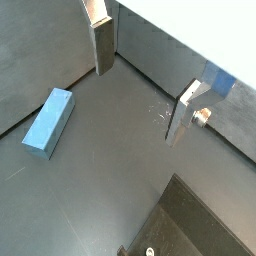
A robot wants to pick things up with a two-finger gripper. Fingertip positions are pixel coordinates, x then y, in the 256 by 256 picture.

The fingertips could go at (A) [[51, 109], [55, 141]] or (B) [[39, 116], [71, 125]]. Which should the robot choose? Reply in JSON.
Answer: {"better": "B", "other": "too_narrow"}

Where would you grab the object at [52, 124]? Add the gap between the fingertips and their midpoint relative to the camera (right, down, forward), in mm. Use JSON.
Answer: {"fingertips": [[33, 117], [75, 128]], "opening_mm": 87, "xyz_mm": [-131, -9, 288]}

